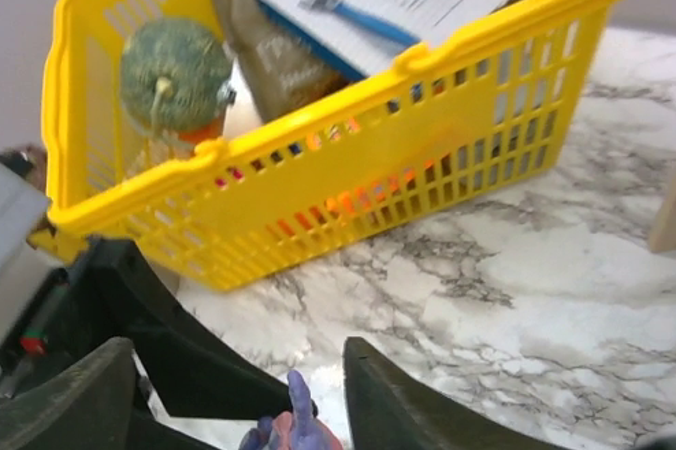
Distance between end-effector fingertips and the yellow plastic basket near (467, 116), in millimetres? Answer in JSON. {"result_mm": 347}
